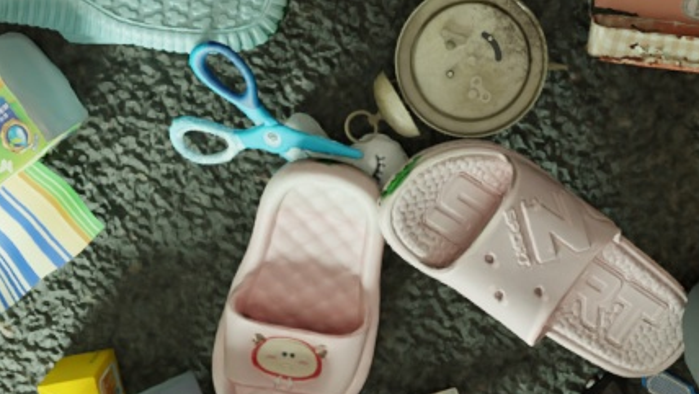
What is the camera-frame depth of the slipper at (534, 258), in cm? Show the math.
Edge pixels: (398, 174), (677, 362)
True size across the line of sight ≈ 21.1 cm
Size in the image = √((677 - 398)² + (362 - 174)²) = 336 px
Focal length ≈ 1500 px
Distance = focal length × true size / size in the image = 1500 × 21.1 / 336 = 94.2 cm
